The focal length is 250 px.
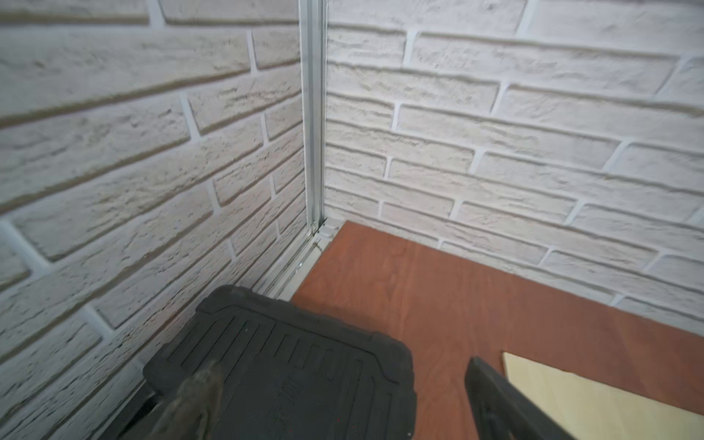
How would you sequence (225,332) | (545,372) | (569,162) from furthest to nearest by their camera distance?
(569,162) → (545,372) → (225,332)

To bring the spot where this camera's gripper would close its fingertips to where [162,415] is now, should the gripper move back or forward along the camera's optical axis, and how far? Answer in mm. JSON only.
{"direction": "back", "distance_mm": 30}

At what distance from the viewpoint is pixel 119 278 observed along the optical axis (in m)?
0.236

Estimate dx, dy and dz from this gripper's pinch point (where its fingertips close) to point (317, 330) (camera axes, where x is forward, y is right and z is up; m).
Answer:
(0.201, -0.035, -0.066)

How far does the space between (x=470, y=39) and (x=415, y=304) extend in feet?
1.259

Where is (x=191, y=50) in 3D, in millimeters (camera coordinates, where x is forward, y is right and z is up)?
(239, -151, 160)

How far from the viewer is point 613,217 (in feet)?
1.284

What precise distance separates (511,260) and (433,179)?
0.221 m

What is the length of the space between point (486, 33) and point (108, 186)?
461mm

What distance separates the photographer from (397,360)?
278mm

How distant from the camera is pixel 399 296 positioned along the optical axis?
43.6 centimetres

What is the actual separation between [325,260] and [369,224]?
0.149 meters

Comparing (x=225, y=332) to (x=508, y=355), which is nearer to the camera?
(x=225, y=332)

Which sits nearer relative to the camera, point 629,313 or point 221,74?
point 221,74

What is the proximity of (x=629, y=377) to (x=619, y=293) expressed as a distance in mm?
156

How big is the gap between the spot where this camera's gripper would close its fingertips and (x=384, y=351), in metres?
0.210

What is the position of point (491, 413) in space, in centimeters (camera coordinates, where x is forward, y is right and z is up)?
(8.2, 4.8, -5.8)

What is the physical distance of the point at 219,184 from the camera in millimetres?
317

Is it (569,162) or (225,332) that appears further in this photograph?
(569,162)

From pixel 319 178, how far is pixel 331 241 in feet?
0.428

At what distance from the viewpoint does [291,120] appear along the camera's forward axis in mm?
422

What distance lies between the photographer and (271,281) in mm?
471

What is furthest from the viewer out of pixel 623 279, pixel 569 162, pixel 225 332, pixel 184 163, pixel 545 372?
pixel 623 279

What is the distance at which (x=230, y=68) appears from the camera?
0.284 m

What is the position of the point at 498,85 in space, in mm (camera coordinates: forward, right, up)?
(358, 221, 193)

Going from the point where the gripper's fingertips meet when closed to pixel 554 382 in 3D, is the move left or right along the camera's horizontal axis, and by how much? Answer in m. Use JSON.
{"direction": "right", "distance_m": 0.287}

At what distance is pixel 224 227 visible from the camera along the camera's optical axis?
1.134 ft
